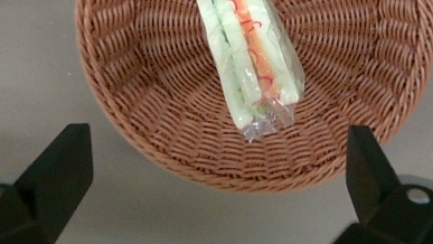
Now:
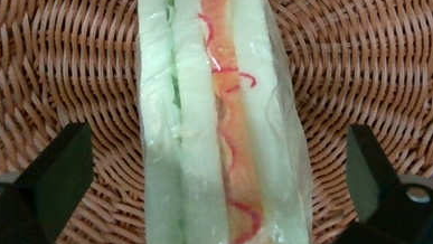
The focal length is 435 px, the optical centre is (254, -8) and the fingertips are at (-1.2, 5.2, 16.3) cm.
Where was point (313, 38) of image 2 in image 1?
[295, 1]
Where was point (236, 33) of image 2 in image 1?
[248, 3]
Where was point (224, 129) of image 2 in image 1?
[250, 47]
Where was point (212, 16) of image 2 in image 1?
out of view
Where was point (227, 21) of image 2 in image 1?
out of view
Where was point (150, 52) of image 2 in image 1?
[208, 21]
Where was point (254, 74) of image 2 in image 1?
[260, 20]
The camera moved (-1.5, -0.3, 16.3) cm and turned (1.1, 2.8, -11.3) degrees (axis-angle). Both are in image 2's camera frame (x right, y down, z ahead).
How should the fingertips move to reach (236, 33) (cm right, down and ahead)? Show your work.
Match in image 1: (248, 3)
Lens distortion: small
With the camera's turn undone = (248, 3) rotated by (-1.1, -2.8, 11.3) degrees = (224, 8)
Parallax in y = 8 - 33 = -25 px
Pixels from centre = 8 - (-8) = 16 px
Depth = (focal length * move down - pixels from centre * move ahead) / parallax = (435 * (-0.3) - 16 * 16.3) / (-25) = (-130.5 - 260.8) / (-25) = -391.3 / (-25) = 15.7 cm
Right of the camera = (x - centre x) * depth / focal length = (236 - 254) * 15.7 / 435 = -0.6 cm
Down from the camera = (y - centre y) * depth / focal length = (33 - (-8)) * 15.7 / 435 = 1.5 cm
From the fingertips = (right, down, depth) - fingertips = (-0.6, 1.5, 15.7) - (-1.2, 5.2, 16.3) = (0.6, -3.7, -0.6) cm
Between the fingers? no
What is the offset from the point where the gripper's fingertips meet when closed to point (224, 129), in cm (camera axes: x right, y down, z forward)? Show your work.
Match in image 1: (250, 47)
Lens distortion: small
With the camera's turn undone = (250, 47) rotated by (-1.1, -2.8, 11.3) degrees = (217, 52)
Parallax in y = 52 - 129 = -77 px
Pixels from centre = 52 - (-8) = 60 px
Depth = (focal length * move down - pixels from centre * move ahead) / parallax = (435 * (-0.3) - 60 * 16.3) / (-77) = (-130.5 - 978) / (-77) = -1108.5 / (-77) = 14.4 cm
Right of the camera = (x - centre x) * depth / focal length = (224 - 254) * 14.4 / 435 = -1.0 cm
Down from the camera = (y - centre y) * depth / focal length = (129 - (-8)) * 14.4 / 435 = 4.5 cm
From the fingertips = (right, down, depth) - fingertips = (-1.0, 4.5, 14.4) - (-1.2, 5.2, 16.3) = (0.2, -0.7, -1.9) cm
Between the fingers? yes
